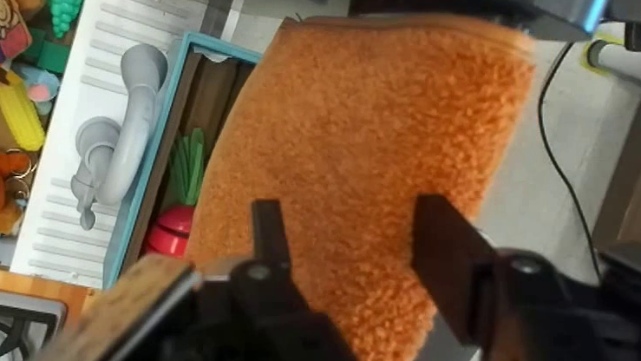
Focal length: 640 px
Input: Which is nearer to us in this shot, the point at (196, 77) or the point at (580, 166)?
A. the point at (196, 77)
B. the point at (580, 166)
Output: A
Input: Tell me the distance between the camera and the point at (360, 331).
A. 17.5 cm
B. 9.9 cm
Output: A
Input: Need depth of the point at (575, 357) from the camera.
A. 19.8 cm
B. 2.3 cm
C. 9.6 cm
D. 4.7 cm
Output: C
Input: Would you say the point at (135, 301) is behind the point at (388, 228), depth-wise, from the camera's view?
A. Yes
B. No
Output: B
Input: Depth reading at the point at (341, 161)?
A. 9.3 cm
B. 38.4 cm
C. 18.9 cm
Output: C
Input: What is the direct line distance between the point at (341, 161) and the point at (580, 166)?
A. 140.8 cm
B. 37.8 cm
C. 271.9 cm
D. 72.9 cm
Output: A
